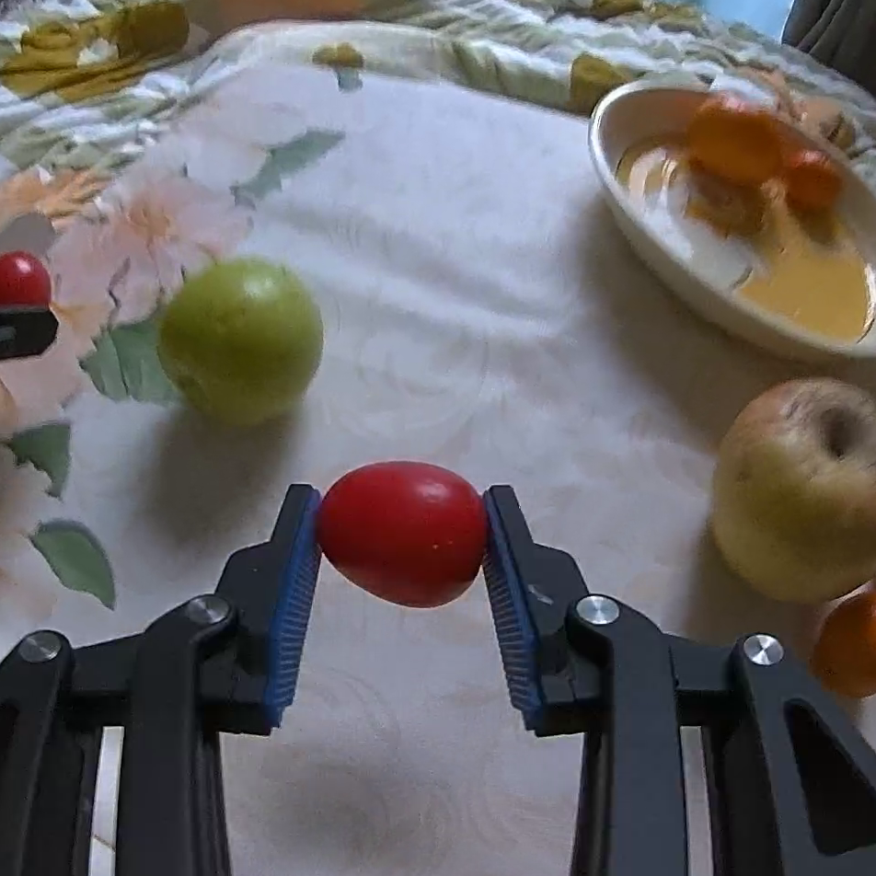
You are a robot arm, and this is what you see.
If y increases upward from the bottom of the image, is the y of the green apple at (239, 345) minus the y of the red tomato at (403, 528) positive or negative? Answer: Positive
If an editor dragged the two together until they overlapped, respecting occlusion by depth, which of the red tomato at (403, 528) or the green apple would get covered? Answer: The green apple
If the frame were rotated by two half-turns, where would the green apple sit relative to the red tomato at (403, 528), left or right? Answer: Left
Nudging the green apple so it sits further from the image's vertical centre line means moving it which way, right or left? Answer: Left
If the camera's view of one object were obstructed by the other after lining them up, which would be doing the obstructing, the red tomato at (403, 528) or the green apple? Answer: The red tomato
